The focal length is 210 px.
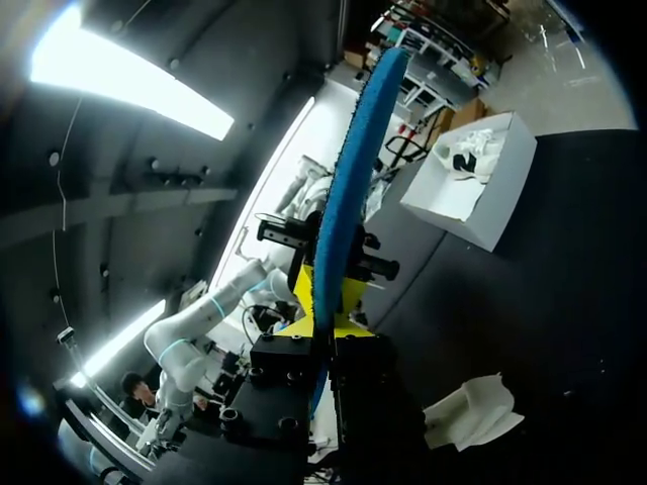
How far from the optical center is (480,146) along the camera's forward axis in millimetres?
366

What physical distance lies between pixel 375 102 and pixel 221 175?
15.751 ft

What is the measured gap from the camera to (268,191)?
15.687ft

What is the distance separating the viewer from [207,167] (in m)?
3.462

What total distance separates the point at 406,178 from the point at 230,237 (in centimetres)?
473.7

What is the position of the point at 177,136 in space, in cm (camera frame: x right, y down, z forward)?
(-212.3, -145.5, 228.1)

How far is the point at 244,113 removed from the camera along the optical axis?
11.788ft

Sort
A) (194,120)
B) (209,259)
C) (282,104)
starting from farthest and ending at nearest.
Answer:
(209,259) > (282,104) > (194,120)

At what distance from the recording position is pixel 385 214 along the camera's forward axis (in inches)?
42.24

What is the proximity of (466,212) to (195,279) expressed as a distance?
6.056m

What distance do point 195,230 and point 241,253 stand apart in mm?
2974

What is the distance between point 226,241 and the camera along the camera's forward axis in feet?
16.099

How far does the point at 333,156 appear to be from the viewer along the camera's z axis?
4499mm

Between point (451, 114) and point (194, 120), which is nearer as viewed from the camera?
point (194, 120)

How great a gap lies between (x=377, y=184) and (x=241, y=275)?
3.751ft

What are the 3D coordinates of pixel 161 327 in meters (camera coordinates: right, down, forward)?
(-0.437, 0.239, 0.409)

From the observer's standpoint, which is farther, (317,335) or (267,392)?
(317,335)

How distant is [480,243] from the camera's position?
32.8 cm

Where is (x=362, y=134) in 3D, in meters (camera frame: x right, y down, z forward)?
(0.012, -0.034, 0.064)

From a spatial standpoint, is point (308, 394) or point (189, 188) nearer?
point (308, 394)

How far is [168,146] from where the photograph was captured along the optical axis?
2.201 metres

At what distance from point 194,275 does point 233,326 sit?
5.611 feet

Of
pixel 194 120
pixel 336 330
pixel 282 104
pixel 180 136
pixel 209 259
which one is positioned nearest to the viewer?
pixel 336 330
